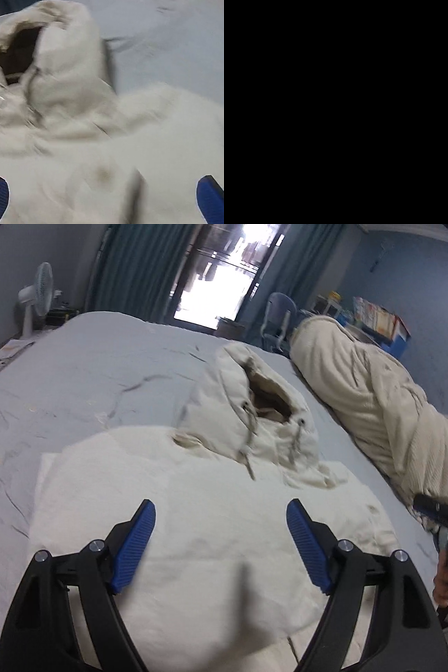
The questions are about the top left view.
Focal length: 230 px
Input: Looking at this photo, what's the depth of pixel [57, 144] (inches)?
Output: It's 11.8 inches away.
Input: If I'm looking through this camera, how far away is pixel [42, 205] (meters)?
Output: It's about 0.173 meters away.
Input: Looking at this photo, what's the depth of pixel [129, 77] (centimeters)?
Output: 39.4 centimeters, roughly.
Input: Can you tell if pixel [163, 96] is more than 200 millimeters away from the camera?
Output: yes
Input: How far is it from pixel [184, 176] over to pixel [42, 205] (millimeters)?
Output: Around 125 millimeters.
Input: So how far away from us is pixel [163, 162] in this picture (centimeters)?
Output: 21.8 centimeters, roughly.
